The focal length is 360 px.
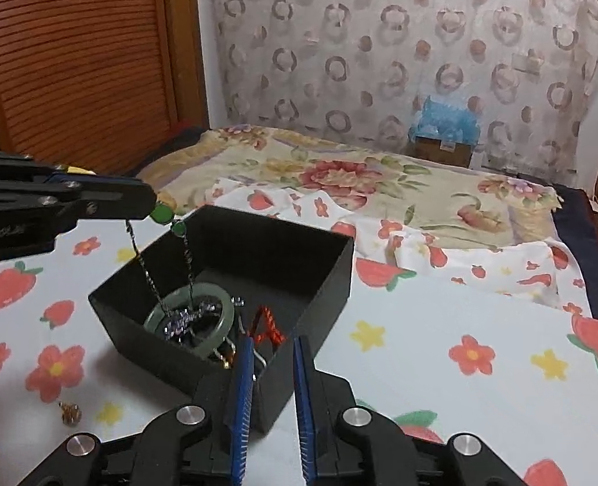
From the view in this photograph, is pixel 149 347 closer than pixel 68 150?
Yes

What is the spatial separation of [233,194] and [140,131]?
52.5cm

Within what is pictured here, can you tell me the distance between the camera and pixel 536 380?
192 millimetres

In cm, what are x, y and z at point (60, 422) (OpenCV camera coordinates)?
(-15.3, 11.6, 17.1)

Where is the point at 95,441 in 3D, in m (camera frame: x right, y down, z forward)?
(-0.044, 0.043, 0.060)

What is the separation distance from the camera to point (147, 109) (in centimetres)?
113.3

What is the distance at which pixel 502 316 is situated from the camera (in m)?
0.243

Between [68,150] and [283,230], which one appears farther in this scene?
[68,150]

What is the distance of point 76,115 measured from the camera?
85.7 centimetres

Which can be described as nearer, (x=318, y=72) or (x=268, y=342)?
(x=268, y=342)

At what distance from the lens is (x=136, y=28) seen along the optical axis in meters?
0.968

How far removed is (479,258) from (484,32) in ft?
4.818

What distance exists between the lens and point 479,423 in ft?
0.571

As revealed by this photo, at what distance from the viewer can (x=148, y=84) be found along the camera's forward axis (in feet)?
3.619

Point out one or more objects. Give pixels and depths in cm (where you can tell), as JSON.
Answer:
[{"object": "red braided cord bracelet", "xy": [267, 323]}, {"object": "open black rectangular box", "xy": [310, 268], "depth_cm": 25.8}, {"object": "pale green jade bangle", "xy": [165, 312]}]

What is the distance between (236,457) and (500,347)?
223 millimetres

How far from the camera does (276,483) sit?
154mm

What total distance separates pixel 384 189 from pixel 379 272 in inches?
32.54
